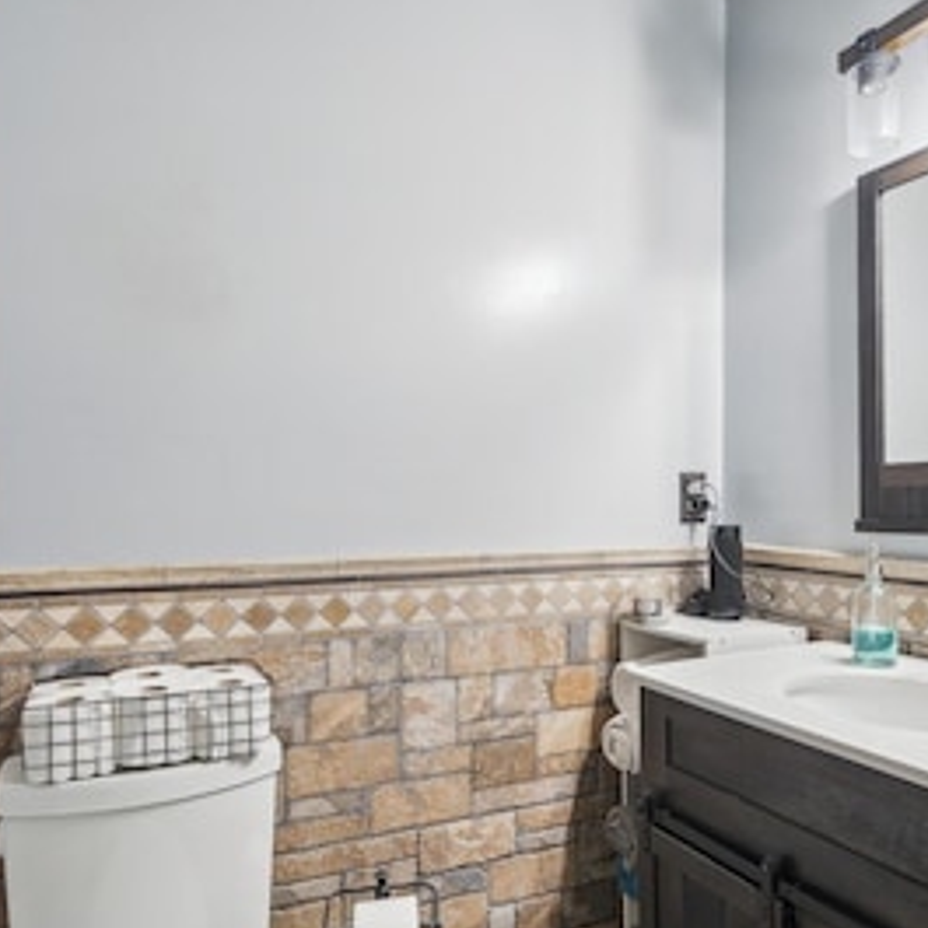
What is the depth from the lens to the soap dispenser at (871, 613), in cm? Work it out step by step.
Edges: (874, 544), (874, 667)
Real size parallel to the image plane ~ 23.9 cm
Apparent size = 667 - 544 = 123 px
Focal length ~ 830 px
Depth = focal length * real size / apparent size = 830 * 23.9 / 123 = 161.3 cm
